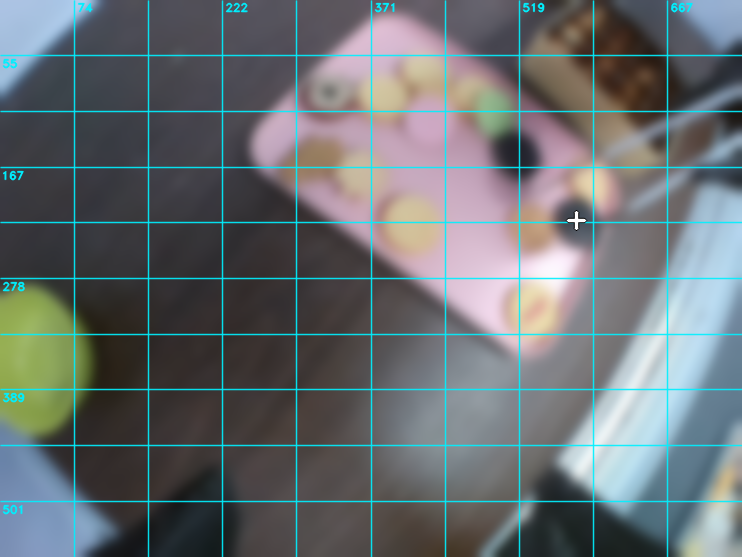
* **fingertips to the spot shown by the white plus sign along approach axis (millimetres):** 262
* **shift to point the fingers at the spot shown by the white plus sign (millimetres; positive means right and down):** +176, -11
